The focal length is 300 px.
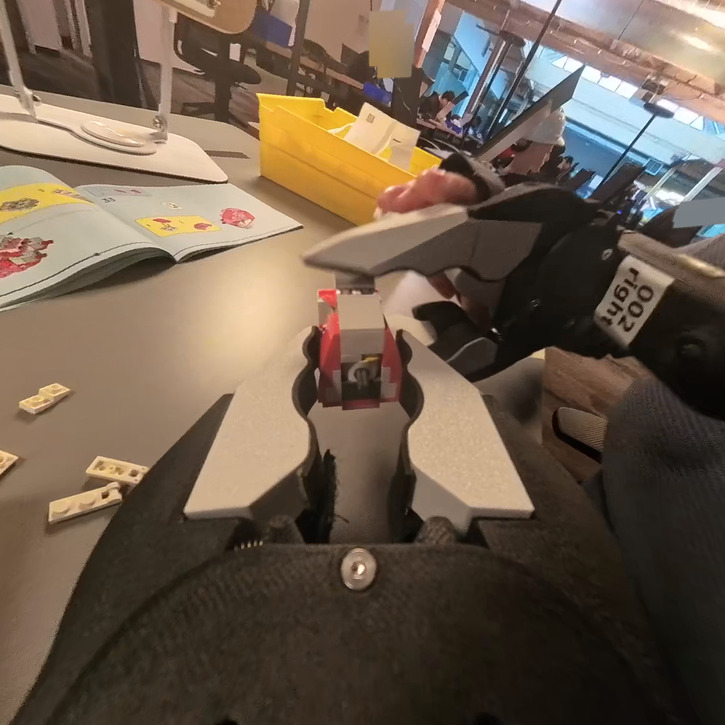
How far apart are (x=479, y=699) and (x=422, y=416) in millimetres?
55

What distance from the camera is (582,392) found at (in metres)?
1.816

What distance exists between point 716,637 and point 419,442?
0.188 meters

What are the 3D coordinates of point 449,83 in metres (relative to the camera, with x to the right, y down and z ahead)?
(1.414, -4.512, 4.921)

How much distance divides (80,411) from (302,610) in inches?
6.77

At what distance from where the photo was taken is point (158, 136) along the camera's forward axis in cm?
42.8

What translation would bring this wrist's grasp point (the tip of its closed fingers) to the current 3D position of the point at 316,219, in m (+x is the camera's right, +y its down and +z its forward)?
(-0.068, -0.196, 0.298)

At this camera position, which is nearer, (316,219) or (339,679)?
(339,679)

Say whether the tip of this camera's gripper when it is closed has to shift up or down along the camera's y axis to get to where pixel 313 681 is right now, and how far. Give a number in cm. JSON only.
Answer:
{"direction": "down", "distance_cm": 5.6}

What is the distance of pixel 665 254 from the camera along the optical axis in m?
0.143

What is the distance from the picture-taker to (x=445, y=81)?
492.2 centimetres

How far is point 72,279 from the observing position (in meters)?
0.200

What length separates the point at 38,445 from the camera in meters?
0.138

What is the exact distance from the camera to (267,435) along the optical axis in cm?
7.9

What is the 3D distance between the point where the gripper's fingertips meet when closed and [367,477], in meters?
0.093

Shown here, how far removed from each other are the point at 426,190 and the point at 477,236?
5.2 centimetres

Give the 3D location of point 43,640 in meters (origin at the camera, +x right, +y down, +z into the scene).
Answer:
(-0.106, 0.093, 0.101)

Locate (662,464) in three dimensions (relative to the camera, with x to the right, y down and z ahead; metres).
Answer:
(0.187, 0.064, 0.190)

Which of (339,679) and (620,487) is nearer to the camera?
(339,679)

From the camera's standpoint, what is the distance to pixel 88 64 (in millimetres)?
2878

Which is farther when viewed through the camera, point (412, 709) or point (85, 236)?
point (85, 236)

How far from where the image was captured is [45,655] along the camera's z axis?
99mm

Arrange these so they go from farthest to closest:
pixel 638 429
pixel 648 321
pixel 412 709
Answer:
pixel 638 429 → pixel 648 321 → pixel 412 709

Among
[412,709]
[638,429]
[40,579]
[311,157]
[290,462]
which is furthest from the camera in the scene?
[311,157]

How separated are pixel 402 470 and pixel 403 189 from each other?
0.169 metres

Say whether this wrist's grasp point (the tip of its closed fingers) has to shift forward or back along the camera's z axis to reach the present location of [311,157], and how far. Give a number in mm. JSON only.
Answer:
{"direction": "forward", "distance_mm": 295}

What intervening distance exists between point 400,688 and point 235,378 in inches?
7.42
